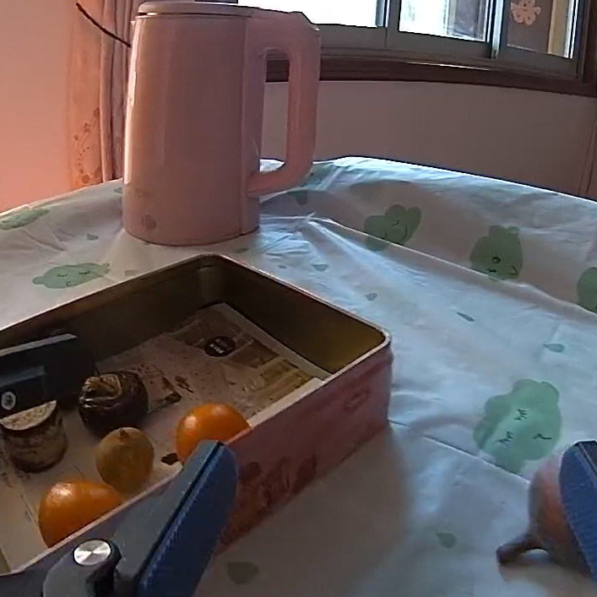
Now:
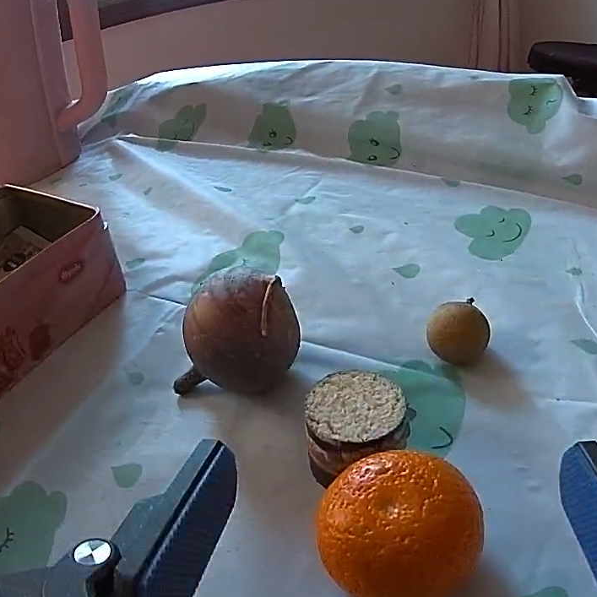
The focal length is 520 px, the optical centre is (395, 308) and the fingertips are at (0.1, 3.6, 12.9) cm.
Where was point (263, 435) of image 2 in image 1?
out of view
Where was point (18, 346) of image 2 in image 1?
[285, 479]
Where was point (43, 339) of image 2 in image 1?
[309, 472]
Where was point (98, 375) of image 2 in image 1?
[390, 528]
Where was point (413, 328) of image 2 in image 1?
out of view
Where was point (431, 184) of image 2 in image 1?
out of view
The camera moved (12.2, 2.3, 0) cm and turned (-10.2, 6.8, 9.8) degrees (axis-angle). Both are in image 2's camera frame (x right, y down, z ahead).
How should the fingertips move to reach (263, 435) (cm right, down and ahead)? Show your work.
In image 1: out of view, so can't triangulate
Depth: about 18.6 cm
Right of the camera: about -4.9 cm
Down from the camera: about 4.7 cm
Offset = (right, down, depth) - fingertips = (-4.9, 4.7, 18.6) - (0.1, 3.6, 12.9) = (-5.0, 1.1, 5.7) cm
Between the fingers? no
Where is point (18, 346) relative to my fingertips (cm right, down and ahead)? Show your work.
In image 1: (285, 479)
Lens distortion: too large to triangulate
Depth: about 20.0 cm
Right of the camera: about -18.0 cm
Down from the camera: about 1.8 cm
Offset = (right, down, depth) - fingertips = (-18.0, 1.8, 20.0) - (0.1, 3.6, 12.9) = (-18.1, -1.8, 7.1) cm
Between the fingers? no
